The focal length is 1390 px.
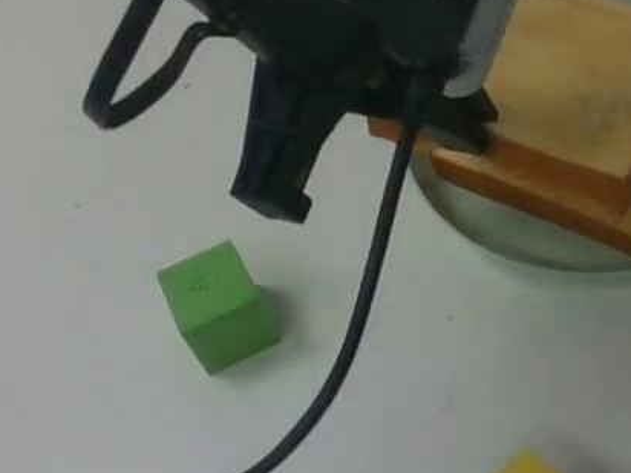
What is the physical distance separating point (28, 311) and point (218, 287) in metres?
0.112

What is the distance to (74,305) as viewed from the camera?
0.645 meters

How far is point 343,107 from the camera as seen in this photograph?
47.5cm

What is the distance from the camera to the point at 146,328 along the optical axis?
62.6 centimetres

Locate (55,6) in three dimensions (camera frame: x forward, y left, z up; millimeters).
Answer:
(772, 135, 121)

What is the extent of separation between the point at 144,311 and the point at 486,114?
0.608 ft

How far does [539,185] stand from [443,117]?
2.91 inches

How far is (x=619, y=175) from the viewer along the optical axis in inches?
21.52

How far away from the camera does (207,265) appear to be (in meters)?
0.592

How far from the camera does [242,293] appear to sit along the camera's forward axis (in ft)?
1.900

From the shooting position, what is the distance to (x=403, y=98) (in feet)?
1.507

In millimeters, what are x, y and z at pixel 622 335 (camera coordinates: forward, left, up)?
(554, -124, -40)

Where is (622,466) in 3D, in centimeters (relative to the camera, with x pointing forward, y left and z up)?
(52.0, -11.7, -8.8)

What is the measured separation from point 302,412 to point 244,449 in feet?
0.091

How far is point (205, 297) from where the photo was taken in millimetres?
582

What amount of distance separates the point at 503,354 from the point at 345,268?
0.087 meters

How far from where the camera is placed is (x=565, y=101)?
57.6cm
